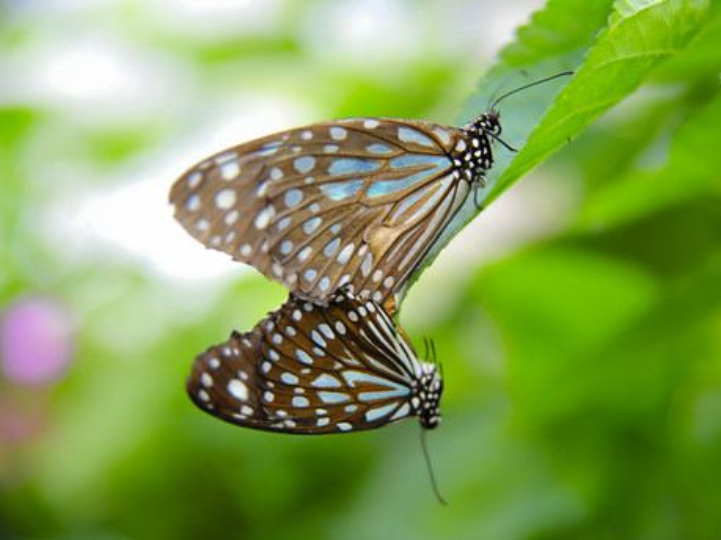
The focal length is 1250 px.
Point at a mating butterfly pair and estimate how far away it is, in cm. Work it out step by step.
Position in the image: (329, 267)
Edge pixels: (275, 430), (379, 120)
Apparent size = √((379 − 275)² + (430 − 120)²) = 327 px
Physical size ≈ 5.0 cm
Depth = focal length × physical size ÷ apparent size = 1250 × 5.0 ÷ 327 = 19.1 cm
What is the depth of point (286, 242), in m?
0.185
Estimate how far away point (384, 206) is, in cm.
19.7
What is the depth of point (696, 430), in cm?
26.1
